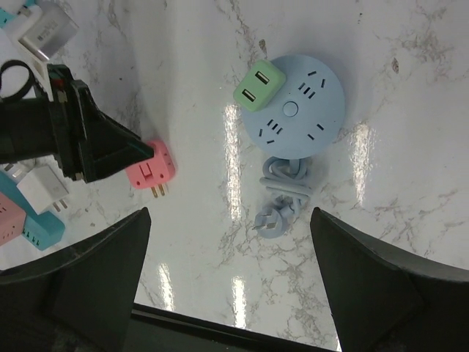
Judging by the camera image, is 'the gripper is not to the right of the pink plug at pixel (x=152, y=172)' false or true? False.
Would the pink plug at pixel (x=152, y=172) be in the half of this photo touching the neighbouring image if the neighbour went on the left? Yes.
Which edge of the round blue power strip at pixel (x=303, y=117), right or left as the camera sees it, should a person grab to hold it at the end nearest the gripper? Left.
